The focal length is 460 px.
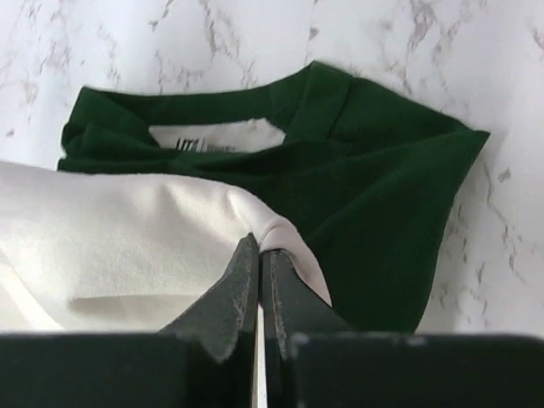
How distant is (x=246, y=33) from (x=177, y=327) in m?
0.280

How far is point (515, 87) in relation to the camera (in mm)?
241

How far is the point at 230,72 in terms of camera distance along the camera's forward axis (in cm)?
32.5

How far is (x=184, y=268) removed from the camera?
155 mm

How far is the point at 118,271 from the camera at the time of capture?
0.158m

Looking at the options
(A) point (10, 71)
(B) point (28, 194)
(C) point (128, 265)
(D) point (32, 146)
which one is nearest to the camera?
(C) point (128, 265)

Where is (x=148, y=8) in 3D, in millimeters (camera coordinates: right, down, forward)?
(-101, -161, 370)

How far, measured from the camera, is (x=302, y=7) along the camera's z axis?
306mm

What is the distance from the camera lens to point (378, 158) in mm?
254

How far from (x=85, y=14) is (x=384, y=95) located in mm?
293

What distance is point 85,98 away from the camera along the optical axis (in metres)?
0.319

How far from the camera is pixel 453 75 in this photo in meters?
0.256

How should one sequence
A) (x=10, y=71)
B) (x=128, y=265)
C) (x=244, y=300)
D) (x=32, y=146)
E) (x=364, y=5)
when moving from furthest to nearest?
1. (x=10, y=71)
2. (x=32, y=146)
3. (x=364, y=5)
4. (x=128, y=265)
5. (x=244, y=300)

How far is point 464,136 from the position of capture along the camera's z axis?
0.770 feet

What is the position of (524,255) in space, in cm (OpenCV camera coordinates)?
(12.5, 2.6, 22.9)

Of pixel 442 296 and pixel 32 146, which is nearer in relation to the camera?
pixel 442 296

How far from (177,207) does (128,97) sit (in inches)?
8.37

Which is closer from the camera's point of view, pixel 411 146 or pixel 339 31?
pixel 411 146

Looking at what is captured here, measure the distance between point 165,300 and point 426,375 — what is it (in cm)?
13.7

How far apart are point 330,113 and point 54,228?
173 mm

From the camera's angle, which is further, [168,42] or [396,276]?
[168,42]

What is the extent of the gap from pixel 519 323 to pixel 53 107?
0.392m

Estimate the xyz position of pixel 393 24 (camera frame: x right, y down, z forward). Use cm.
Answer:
(7.4, -11.0, 27.6)
